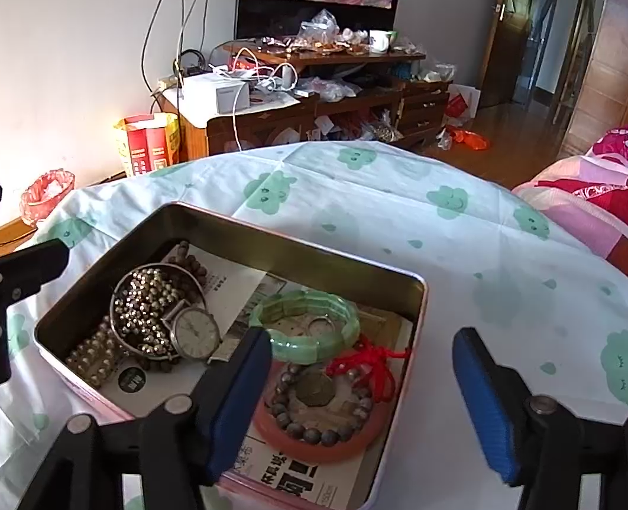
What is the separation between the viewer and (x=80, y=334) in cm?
19.6

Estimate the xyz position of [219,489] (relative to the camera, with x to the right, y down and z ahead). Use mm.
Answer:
(-51, 116, 149)

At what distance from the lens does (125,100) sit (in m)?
1.182

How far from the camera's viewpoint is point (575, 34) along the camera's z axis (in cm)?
289.4

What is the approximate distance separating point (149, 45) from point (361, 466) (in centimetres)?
145.6

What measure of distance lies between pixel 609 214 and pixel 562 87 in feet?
13.984

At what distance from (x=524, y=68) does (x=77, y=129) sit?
13.177ft

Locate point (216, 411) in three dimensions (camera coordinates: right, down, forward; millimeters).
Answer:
(-23, 35, 76)

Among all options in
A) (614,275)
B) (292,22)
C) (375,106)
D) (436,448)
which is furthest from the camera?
(375,106)

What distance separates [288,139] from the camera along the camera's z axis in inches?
50.60

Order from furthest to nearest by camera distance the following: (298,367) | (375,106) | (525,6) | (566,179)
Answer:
(525,6) → (375,106) → (566,179) → (298,367)

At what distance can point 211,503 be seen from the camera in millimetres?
142

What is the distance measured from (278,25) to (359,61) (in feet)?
1.262

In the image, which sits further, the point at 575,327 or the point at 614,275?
the point at 614,275

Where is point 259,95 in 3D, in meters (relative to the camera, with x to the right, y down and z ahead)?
(-0.193, -0.526, 1.117)

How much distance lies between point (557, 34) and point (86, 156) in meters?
4.997

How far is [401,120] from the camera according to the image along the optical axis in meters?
1.639

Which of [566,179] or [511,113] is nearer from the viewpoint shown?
[566,179]

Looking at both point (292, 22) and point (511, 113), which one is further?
point (511, 113)

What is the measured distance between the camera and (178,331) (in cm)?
19.2

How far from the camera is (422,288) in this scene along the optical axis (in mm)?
204

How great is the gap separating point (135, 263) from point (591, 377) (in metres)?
0.337

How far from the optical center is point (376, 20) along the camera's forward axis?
149.9 cm
